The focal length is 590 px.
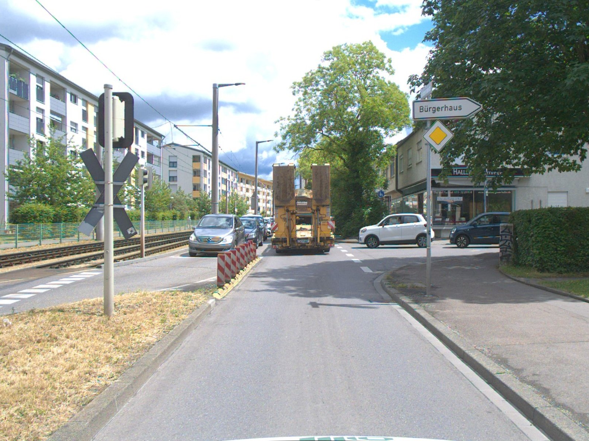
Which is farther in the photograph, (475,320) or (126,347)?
(475,320)

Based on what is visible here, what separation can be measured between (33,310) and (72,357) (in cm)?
290

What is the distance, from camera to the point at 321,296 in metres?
11.6

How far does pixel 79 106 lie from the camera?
61171 mm

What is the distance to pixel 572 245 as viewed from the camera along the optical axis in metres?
13.3

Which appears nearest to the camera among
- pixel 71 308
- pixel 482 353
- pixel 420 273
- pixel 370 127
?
pixel 482 353

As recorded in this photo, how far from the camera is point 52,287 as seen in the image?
12.5 meters

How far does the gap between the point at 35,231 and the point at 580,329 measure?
34451 millimetres

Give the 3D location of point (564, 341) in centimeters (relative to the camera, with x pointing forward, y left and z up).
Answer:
(667, -307, -131)

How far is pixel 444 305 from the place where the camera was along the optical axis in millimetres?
9775

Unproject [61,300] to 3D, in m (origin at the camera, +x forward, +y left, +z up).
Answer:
(10.55, 4.07, -1.33)

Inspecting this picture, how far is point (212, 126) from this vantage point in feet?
127

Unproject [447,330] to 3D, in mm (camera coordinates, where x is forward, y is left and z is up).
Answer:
(7603, -1966, -1351)

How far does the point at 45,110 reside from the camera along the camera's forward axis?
5348 cm

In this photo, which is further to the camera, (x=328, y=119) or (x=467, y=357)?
(x=328, y=119)

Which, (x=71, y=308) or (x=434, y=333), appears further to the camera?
(x=71, y=308)

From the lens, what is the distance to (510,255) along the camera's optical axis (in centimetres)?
1506

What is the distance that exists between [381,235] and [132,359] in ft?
75.0

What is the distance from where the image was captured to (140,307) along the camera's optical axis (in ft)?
28.9

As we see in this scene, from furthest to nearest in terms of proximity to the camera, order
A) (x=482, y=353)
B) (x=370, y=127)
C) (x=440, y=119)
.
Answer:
1. (x=370, y=127)
2. (x=440, y=119)
3. (x=482, y=353)

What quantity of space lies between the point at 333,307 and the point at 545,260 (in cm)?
603

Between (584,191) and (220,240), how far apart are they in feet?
76.7

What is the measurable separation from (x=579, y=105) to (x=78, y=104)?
55289 millimetres
